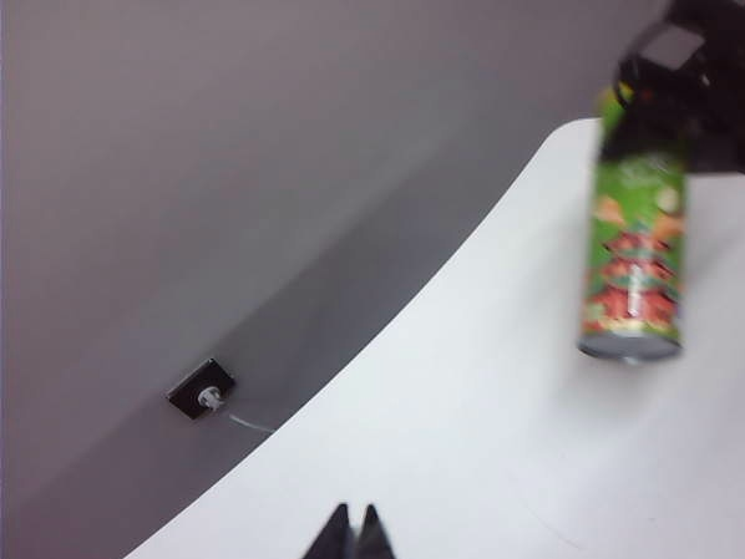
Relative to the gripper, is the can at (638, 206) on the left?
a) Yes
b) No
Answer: b
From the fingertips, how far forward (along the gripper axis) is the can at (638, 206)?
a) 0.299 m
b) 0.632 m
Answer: a
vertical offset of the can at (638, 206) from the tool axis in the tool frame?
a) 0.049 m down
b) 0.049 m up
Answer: a
